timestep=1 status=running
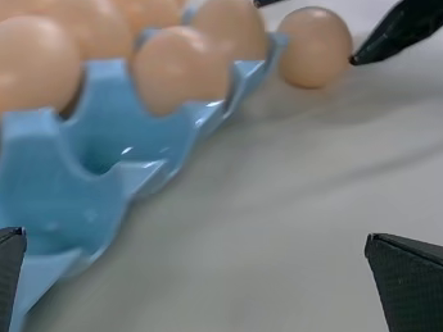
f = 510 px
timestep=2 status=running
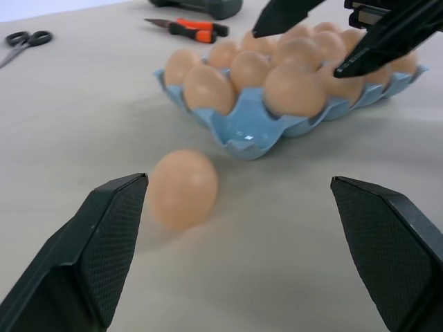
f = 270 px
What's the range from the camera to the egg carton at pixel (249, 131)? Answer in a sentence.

The egg carton at pixel (249, 131) sits 213 mm from the camera.

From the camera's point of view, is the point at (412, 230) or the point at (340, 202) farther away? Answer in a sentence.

As for the point at (340, 202) and the point at (412, 230), the farther away is the point at (340, 202).

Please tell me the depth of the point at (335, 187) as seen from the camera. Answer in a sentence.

The scene depth at the point at (335, 187) is 102 mm.

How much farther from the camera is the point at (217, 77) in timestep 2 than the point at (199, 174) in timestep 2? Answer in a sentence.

The extra depth of the point at (217, 77) in timestep 2 over the point at (199, 174) in timestep 2 is 48 mm.

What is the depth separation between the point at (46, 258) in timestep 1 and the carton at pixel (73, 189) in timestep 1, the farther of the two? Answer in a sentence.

With the point at (46, 258) in timestep 1 set to zero depth, the carton at pixel (73, 189) in timestep 1 sits at 31 mm.

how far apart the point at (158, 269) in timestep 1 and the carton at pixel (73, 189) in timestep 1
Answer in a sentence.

distance from the point at (158, 269) in timestep 1 to the carton at pixel (73, 189) in timestep 1 is roughly 43 mm

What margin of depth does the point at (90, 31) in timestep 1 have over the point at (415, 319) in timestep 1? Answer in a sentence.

How much farther the point at (90, 31) in timestep 1 is than the point at (415, 319) in timestep 1 from the camera: 125 mm.

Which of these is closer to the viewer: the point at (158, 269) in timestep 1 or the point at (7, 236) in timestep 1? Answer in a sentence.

Comparing the point at (158, 269) in timestep 1 with the point at (7, 236) in timestep 1, the nearer to the camera is the point at (7, 236) in timestep 1.

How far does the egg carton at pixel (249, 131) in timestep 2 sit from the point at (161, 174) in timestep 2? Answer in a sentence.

The Euclidean distance from the point at (161, 174) in timestep 2 to the egg carton at pixel (249, 131) in timestep 2 measures 82 mm.

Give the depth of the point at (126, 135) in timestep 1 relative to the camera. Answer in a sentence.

The image puts the point at (126, 135) in timestep 1 at a depth of 212 mm.

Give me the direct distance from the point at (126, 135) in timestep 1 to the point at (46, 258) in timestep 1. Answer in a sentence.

The segment joining the point at (126, 135) in timestep 1 and the point at (46, 258) in timestep 1 has a length of 78 mm.

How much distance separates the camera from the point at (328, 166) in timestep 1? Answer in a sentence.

Looking through the camera, the point at (328, 166) in timestep 1 is about 245 mm away.

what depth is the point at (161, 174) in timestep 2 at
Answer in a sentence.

From where the picture was taken, the point at (161, 174) in timestep 2 is about 166 mm away.

